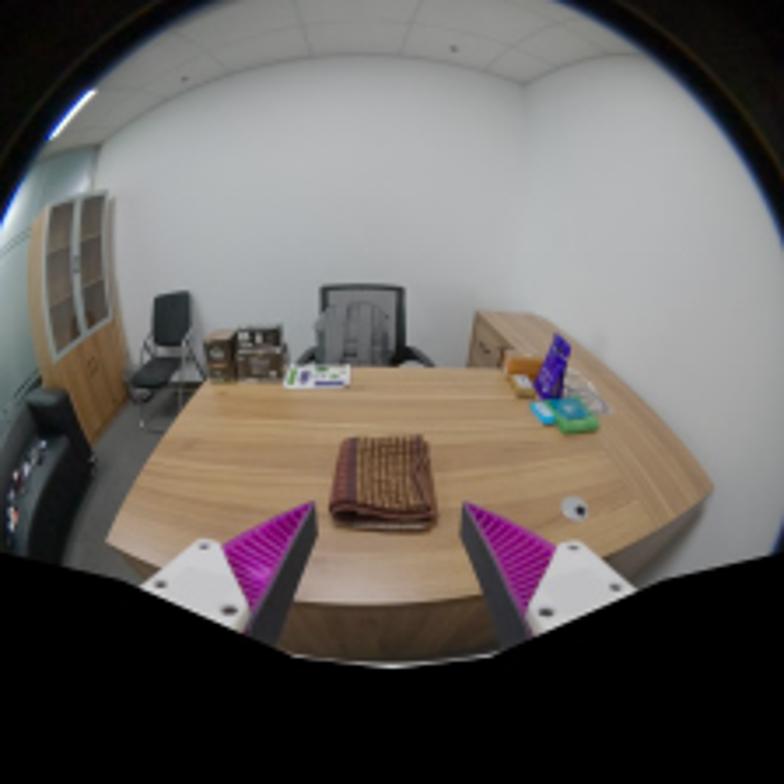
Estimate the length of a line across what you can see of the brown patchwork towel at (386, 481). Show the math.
Physical size ~ 17.0 cm
Opposite edges: (334, 481), (432, 481)
Apparent size = 432 - 334 = 98 px
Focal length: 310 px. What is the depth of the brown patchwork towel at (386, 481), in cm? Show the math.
Depth = focal length * physical size / apparent size = 310 * 17.0 / 98 = 53.8 cm
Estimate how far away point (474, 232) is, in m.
1.714
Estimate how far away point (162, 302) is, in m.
1.634
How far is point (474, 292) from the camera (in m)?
1.912
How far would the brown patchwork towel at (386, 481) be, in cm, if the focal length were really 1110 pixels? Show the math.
Depth = focal length * physical size / apparent size = 1110 * 17.0 / 98 = 192.6 cm
